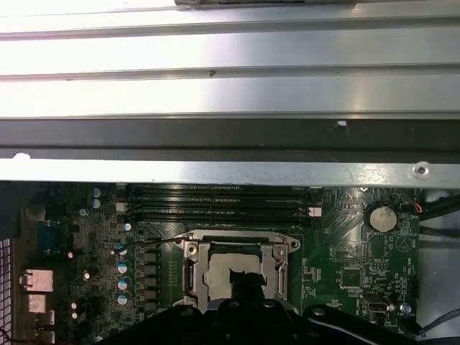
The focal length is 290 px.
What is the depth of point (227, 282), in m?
0.227
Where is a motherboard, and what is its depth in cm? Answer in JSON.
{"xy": [120, 246], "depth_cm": 24.0}
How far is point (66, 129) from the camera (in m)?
0.084
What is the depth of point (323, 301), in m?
0.230
